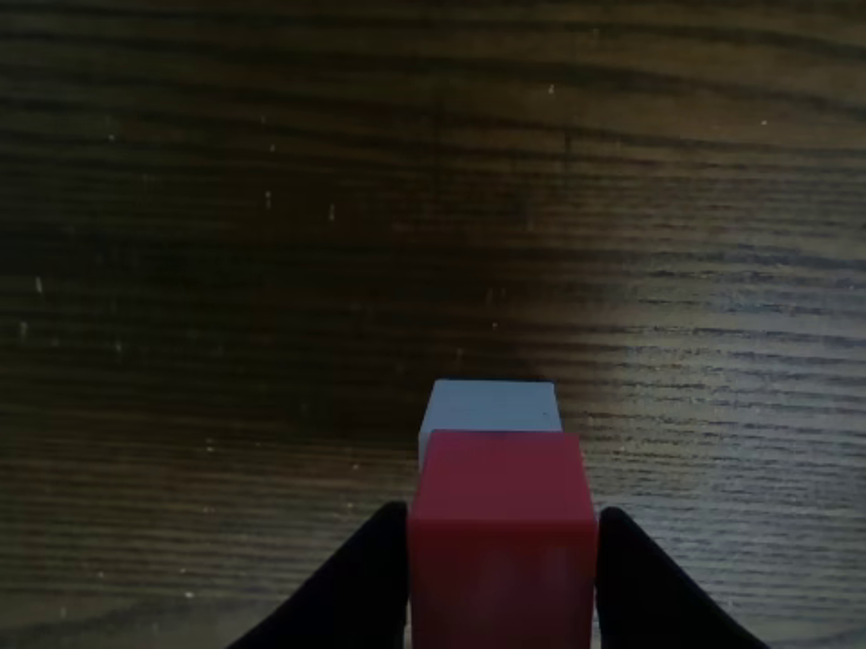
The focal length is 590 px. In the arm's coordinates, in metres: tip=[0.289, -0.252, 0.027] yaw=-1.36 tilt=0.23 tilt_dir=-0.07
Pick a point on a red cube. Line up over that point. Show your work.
Red cube: at (504, 563)
Where the gripper would land: (495, 542)
Offset right in the image ≈ 0.001 m
Offset up in the image ≈ 0.009 m (as if seen from straight overhead; perspective puts the point's pixel below the landing spot)
Image right, in the arm's axes = (cos(yaw), sin(yaw)) = (cos(-1.36), sin(-1.36)) = (0.209, -0.978)
Image up, in the arm's axes = (-sin(yaw), cos(yaw)) = (0.978, 0.209)
Move = offset right * image right + offset up * image up = 0.001 * (0.209, -0.978) + 0.009 * (0.978, 0.209) = (0.009, 0.001) m
Goal = tip + move = (0.289, -0.252) + (0.009, 0.001) = (0.298, -0.251) m
Distance to move = sqrt(0.009^2 + 0.001^2) = 0.009 m
Lined up before the move (within 0.02 m)? 0.009 < 0.02, so yes
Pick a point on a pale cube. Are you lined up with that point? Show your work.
Pale cube: at (493, 406)
Where the gripper would land: (495, 542)
Offset right in the image ≈ -0.001 m
Offset up in the image ≈ 0.016 m
Image right, in the arm's axes = (cos(yaw), sin(yaw)) = (cos(-1.36), sin(-1.36)) = (0.209, -0.978)
Image up, in the arm's axes = (-sin(yaw), cos(yaw)) = (0.978, 0.209)
Move = offset right * image right + offset up * image up = -0.001 * (0.209, -0.978) + 0.016 * (0.978, 0.209) = (0.015, 0.004) m
Goal = tip + move = (0.289, -0.252) + (0.015, 0.004) = (0.304, -0.248) m
Distance to move = sqrt(0.015^2 + 0.004^2) = 0.016 m
Lined up (within 0.02 m)? 0.016 < 0.02, so yes
